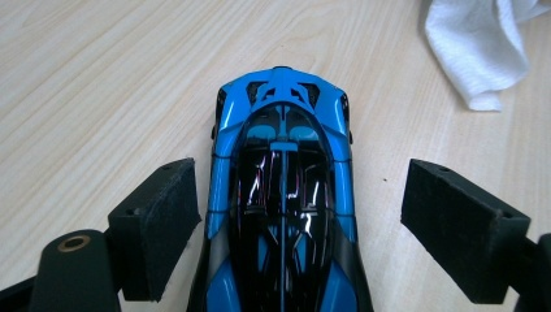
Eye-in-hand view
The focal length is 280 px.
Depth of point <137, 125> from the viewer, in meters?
Somewhere near 0.162 metres.

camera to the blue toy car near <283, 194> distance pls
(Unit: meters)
0.110 metres, roughly.

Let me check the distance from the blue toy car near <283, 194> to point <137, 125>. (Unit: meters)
About 0.103 metres, straight-line.

